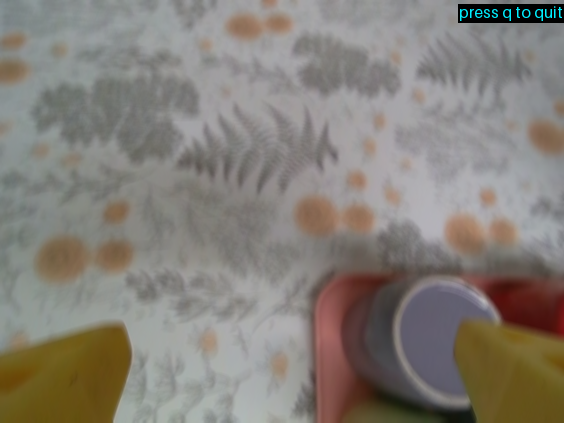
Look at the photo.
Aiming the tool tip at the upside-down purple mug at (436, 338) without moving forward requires nine centimetres to the right and eight centimetres down.
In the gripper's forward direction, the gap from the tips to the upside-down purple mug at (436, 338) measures eight centimetres.
